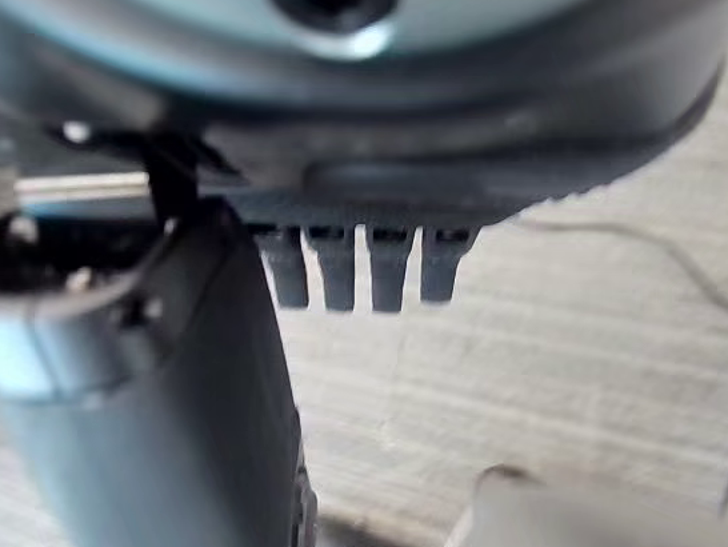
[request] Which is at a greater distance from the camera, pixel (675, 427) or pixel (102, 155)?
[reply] pixel (675, 427)
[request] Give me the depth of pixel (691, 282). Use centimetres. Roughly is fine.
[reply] 55 cm
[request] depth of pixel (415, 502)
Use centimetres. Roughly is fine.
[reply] 57 cm
